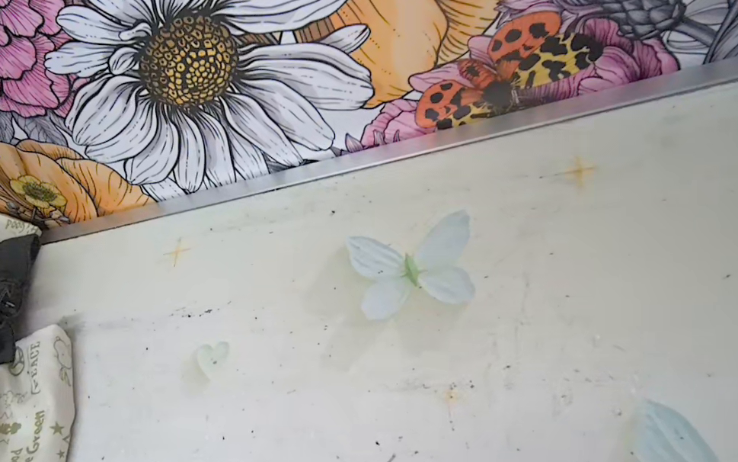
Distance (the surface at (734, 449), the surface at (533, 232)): 17.5cm.
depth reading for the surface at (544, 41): 46.5cm.
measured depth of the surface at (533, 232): 41.8cm.
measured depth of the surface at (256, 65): 46.7cm.
